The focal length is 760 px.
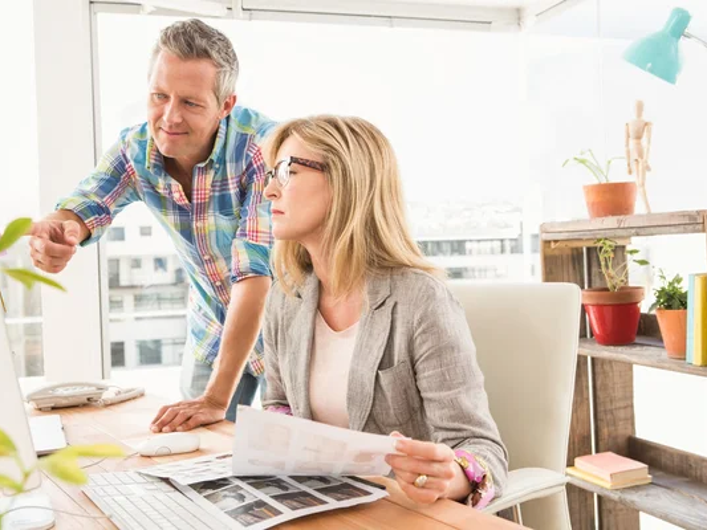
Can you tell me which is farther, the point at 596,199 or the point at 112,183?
the point at 596,199

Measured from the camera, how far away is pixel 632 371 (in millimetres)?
2899

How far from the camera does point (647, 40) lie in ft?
7.88

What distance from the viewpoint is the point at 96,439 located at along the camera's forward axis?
4.70 feet

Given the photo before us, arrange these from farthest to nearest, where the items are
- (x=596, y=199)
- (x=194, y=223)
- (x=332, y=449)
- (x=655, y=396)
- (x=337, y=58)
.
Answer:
1. (x=337, y=58)
2. (x=655, y=396)
3. (x=596, y=199)
4. (x=194, y=223)
5. (x=332, y=449)

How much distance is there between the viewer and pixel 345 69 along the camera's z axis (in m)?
4.38

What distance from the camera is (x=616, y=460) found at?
104 inches

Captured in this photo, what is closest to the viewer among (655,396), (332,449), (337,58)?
(332,449)

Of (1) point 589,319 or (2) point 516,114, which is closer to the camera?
(1) point 589,319

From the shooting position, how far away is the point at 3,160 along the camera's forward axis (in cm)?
384

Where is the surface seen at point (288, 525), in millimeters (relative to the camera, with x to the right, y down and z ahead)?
(-76, 305, 889)

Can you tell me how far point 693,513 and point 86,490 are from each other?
74.7 inches

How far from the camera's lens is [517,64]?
189 inches

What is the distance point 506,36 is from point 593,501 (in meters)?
3.05

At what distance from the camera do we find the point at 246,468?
102 cm

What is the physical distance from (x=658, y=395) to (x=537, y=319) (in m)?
2.32

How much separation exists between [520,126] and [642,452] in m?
2.56

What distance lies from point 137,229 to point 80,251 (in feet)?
1.08

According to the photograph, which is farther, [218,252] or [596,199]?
[596,199]

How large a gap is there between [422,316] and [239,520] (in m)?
0.54

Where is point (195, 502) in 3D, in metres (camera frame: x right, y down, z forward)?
(-0.20, 0.30, 0.97)

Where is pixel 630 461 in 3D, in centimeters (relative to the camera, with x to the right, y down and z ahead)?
(95, 68, 260)

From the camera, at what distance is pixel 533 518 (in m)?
1.40
